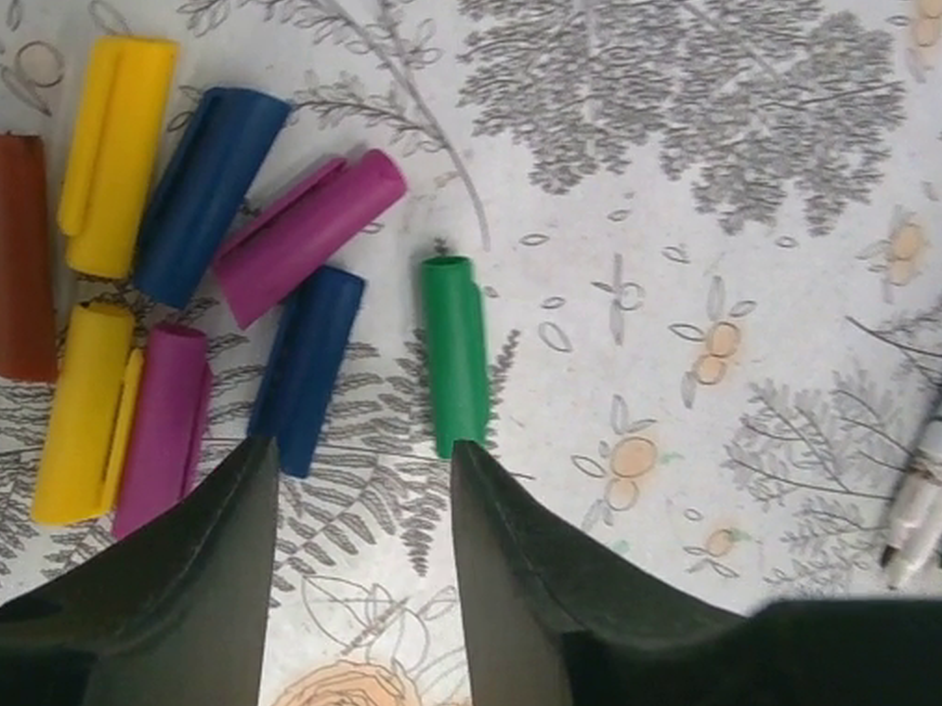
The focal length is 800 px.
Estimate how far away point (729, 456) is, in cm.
20.9
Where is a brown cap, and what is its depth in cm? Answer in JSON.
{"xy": [8, 179], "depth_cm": 12.9}
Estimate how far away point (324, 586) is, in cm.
18.0
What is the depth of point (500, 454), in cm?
18.5
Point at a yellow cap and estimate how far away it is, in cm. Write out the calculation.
Pixel: (117, 134)
Endpoints: (87, 273), (139, 38)
Size in pixels = sqrt((139 - 87)^2 + (273 - 38)^2) = 241 px
Physical size: about 4.0 cm
Depth = focal length * physical size / size in pixels = 800 * 4.0 / 241 = 13.3 cm
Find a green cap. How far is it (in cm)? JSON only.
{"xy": [450, 296], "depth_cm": 16.0}
